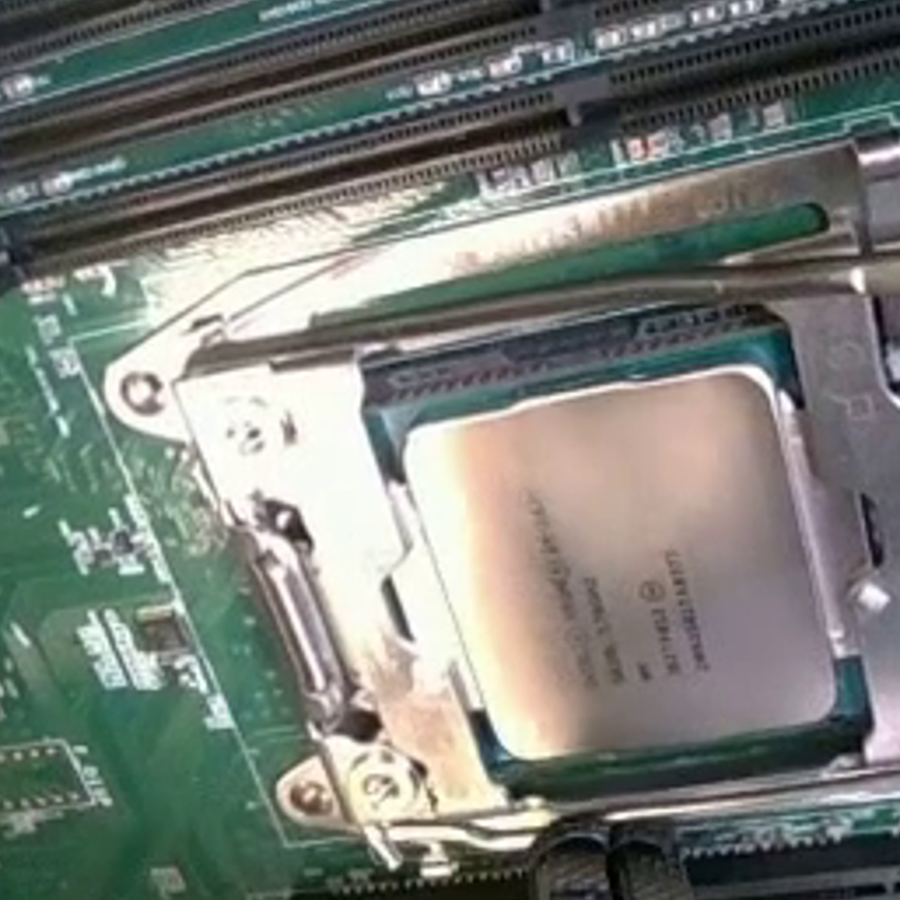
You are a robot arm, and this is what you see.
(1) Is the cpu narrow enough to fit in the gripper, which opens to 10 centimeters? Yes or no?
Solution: Yes
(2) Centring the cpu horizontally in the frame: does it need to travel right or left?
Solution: left
